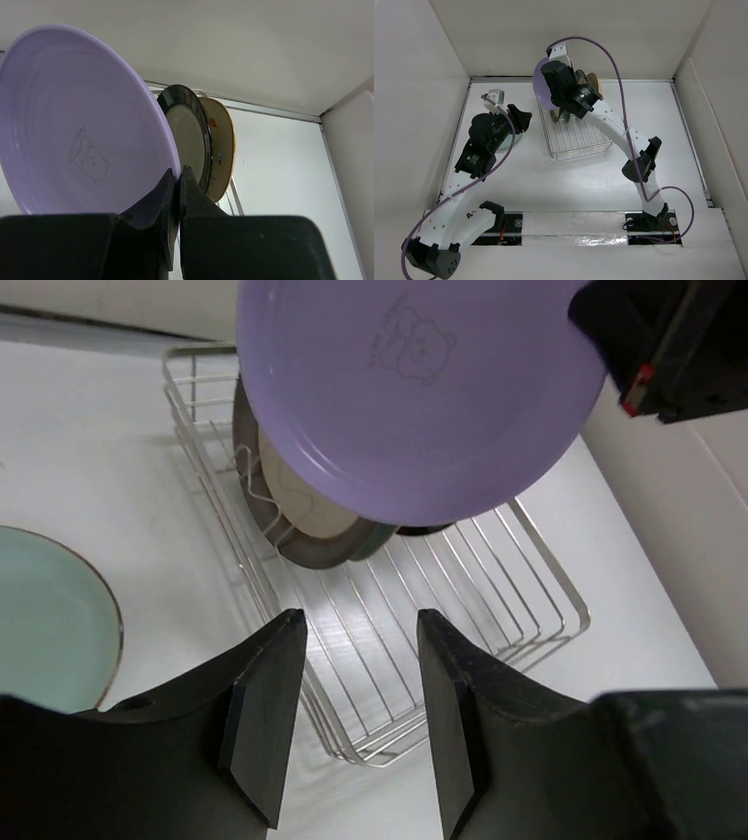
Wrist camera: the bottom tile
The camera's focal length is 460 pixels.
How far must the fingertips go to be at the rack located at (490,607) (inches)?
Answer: That's about 17.5 in.
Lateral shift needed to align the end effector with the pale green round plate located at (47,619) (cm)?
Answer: Approximately 25.6 cm to the left.
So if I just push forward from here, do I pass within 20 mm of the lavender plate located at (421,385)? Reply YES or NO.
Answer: NO
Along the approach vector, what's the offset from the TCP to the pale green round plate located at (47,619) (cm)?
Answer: Approx. 11.3 cm.
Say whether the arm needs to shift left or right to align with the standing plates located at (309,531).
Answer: It's left for the standing plates located at (309,531).
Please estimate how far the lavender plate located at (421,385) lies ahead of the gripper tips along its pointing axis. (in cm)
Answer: That'd be 15.7 cm.
